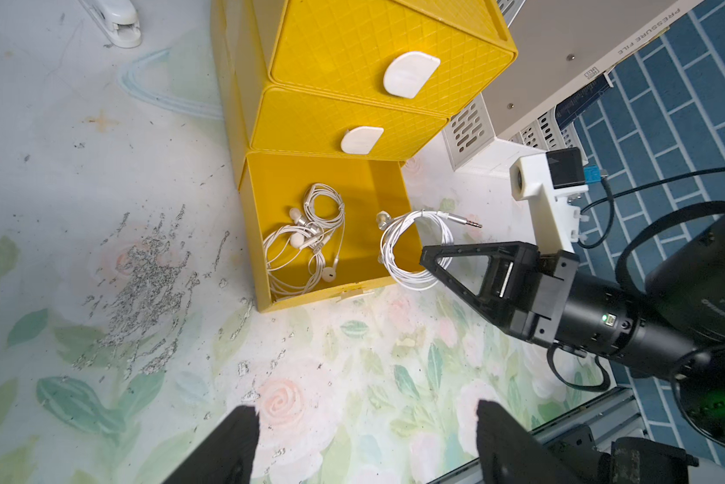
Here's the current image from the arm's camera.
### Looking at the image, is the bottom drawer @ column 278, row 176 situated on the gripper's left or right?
left

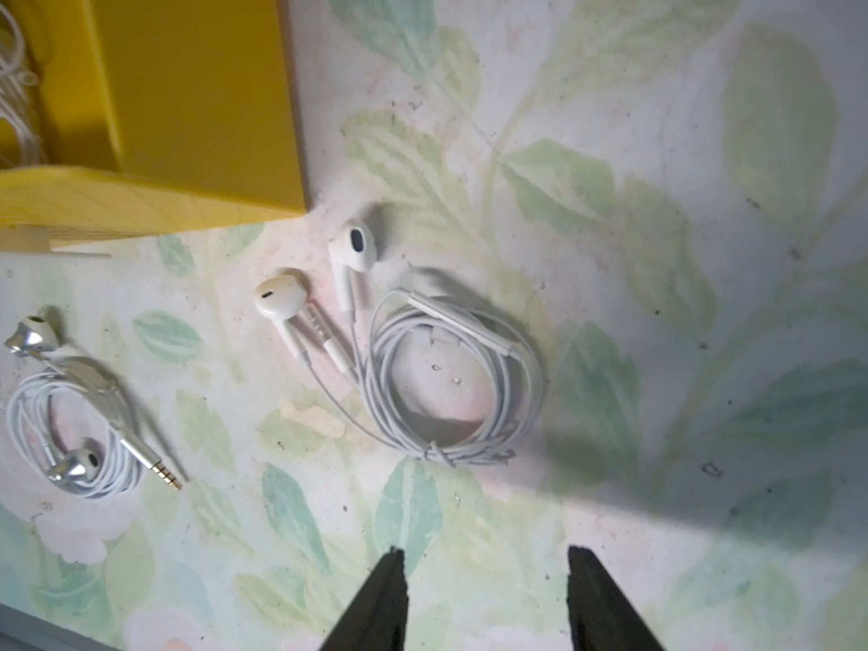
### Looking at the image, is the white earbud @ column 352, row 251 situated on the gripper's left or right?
left

